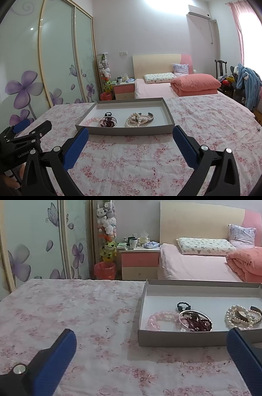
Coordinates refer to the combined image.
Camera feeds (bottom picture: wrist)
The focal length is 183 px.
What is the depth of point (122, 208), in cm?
221.0
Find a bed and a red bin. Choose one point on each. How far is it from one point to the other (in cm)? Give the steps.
Bed: pixel (212, 265), depth ≈ 165.8 cm
Red bin: pixel (104, 270), depth ≈ 202.2 cm
Difference in the image plane ≈ 110.8 cm
Depth difference = 202.2 - 165.8 = 36.4 cm
Straight-line distance = √(difference in the image plane² + depth difference²) = √(110.8² + 36.4²) = 116.6 cm
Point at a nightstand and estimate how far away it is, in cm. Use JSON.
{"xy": [139, 263], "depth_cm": 212.2}
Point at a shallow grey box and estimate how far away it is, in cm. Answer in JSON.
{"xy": [182, 341], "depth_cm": 27.8}
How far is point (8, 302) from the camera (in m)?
0.383
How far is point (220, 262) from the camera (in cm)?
174.4
